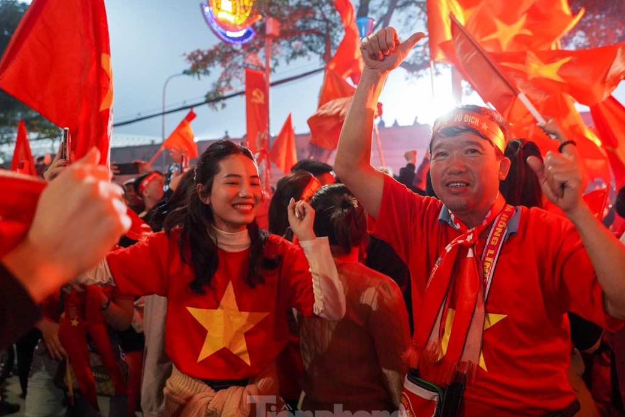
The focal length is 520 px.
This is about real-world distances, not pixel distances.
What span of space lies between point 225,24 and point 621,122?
7557 mm

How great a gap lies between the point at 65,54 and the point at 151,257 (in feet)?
4.87

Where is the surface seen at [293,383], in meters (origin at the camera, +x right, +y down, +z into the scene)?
(-0.11, 1.07, 3.21)

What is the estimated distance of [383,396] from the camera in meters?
2.74

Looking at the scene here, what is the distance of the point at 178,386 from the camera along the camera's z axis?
8.24 feet

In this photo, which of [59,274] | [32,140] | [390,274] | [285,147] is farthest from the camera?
[32,140]

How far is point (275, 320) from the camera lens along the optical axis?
2.72 m

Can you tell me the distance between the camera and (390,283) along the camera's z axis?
2.81 meters

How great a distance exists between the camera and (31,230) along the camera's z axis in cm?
103

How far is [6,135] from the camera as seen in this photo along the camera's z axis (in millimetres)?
25636

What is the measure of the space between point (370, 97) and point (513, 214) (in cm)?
79

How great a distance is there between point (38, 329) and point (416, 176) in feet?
15.9

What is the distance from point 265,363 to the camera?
2.58 meters

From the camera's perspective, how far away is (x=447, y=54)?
4.46 meters

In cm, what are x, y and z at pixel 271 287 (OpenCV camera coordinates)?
(-21, 40, 268)

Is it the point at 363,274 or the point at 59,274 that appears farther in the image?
the point at 363,274

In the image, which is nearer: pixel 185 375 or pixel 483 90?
pixel 185 375

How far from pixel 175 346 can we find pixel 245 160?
3.36 ft

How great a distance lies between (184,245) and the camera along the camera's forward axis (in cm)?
270

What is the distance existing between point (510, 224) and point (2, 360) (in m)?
6.20

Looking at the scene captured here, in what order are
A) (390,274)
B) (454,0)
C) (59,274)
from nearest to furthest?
(59,274)
(390,274)
(454,0)

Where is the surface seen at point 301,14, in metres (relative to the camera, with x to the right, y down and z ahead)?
(-0.30, -5.55, 14.93)

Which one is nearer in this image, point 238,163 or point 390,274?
point 238,163
